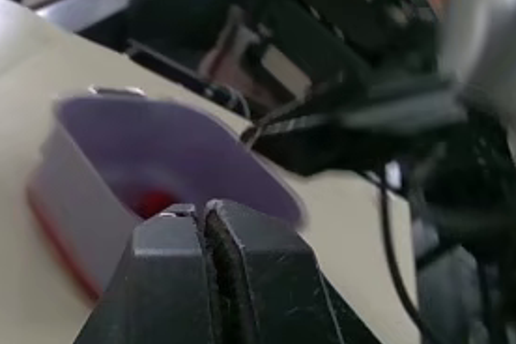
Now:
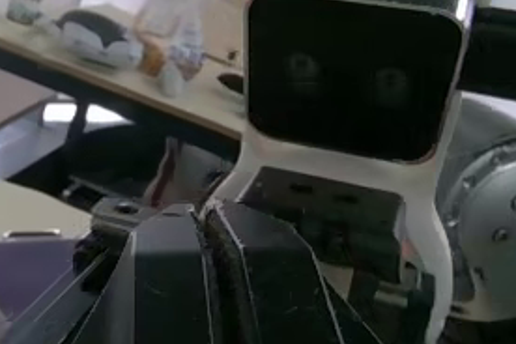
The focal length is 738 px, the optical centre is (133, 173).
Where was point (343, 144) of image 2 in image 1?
moved
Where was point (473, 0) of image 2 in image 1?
moved
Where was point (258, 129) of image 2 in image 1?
moved
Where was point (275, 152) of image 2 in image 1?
moved
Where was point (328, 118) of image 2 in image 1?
moved
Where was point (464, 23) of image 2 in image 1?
moved
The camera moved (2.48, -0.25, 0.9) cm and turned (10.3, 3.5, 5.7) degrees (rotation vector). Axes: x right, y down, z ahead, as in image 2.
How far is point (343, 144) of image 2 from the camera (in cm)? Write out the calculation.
In image 1: it moved, so can't triangulate
Depth ≈ 15.8 cm
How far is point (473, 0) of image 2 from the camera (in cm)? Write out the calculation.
In image 1: it moved, so can't triangulate
Depth ≈ 13.3 cm
